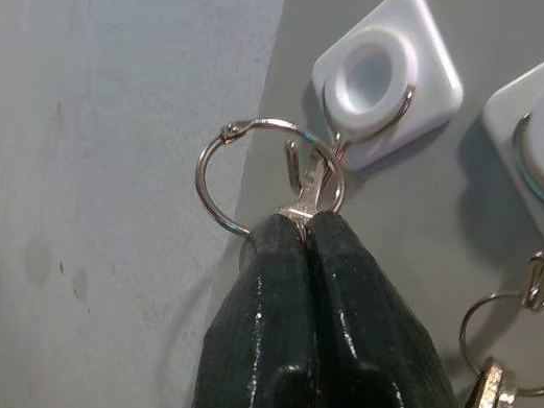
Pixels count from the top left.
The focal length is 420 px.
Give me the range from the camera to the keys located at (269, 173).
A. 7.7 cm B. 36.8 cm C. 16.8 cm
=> C. 16.8 cm
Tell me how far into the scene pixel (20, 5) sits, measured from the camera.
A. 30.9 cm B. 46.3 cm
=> B. 46.3 cm
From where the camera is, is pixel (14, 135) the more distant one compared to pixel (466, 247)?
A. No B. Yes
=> B. Yes
